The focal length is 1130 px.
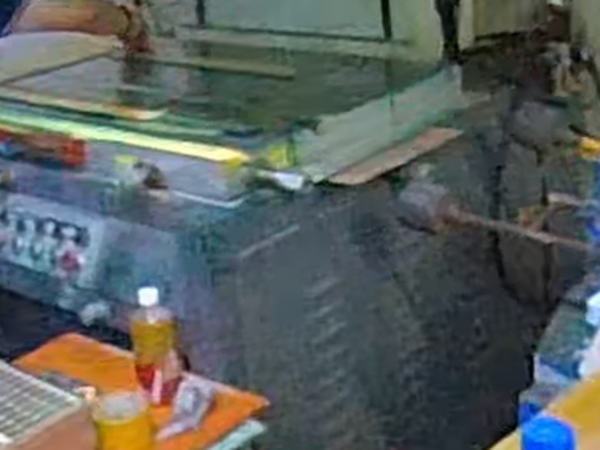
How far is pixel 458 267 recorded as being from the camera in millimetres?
2407

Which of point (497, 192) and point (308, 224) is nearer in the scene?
point (308, 224)

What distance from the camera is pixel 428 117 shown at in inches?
87.48

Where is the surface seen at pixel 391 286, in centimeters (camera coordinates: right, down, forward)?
(17.5, 11.7, 220.8)

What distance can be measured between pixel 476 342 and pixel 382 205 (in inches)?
24.53

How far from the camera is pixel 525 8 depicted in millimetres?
2803

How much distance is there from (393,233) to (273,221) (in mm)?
363

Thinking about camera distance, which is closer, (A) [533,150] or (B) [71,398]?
(B) [71,398]

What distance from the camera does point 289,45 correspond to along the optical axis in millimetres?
2881

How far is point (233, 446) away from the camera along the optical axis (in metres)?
1.822

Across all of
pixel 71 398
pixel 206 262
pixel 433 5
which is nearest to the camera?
pixel 71 398

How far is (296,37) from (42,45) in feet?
2.099

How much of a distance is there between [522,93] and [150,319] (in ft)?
3.194

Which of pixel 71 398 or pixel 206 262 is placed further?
pixel 206 262

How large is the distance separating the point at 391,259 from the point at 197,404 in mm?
581

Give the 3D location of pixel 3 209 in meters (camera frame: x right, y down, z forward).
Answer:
(-0.593, -0.030, 2.234)

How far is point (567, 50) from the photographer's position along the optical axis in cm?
258.3

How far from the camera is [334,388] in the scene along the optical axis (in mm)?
2120

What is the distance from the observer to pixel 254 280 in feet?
6.205

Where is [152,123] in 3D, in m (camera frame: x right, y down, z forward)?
(-0.269, -0.185, 2.045)

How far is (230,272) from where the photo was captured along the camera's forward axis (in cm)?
186.0

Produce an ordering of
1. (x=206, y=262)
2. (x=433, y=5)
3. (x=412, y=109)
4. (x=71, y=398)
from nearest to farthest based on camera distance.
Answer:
(x=71, y=398), (x=206, y=262), (x=412, y=109), (x=433, y=5)

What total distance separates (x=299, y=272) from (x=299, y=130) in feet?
0.832
